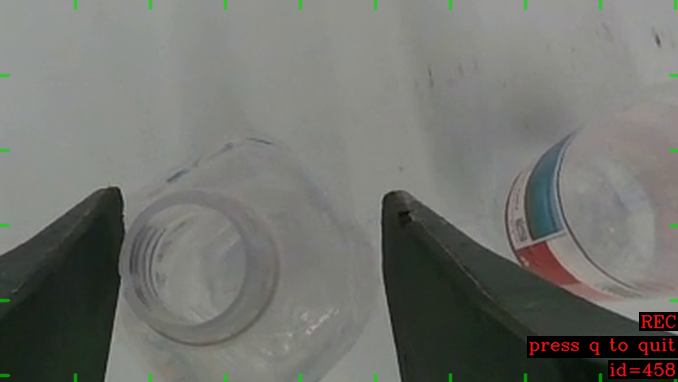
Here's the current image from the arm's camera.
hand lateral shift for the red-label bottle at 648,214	11.0 centimetres to the right
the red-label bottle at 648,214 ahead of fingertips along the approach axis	2.1 centimetres
